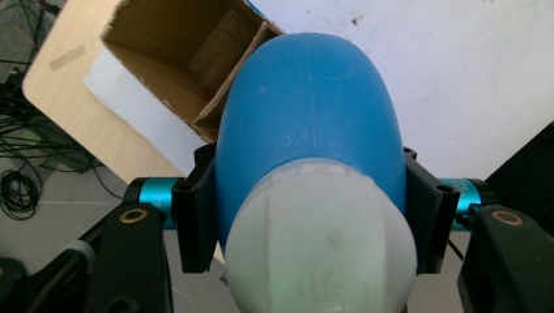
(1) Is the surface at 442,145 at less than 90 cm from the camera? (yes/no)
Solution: yes
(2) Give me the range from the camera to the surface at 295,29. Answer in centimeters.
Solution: 35.4 cm
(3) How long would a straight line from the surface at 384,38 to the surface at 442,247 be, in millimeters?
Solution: 324 mm
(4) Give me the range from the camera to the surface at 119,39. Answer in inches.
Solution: 9.6 in
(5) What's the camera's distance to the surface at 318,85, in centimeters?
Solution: 8.4 cm
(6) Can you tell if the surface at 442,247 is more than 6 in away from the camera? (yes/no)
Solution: no
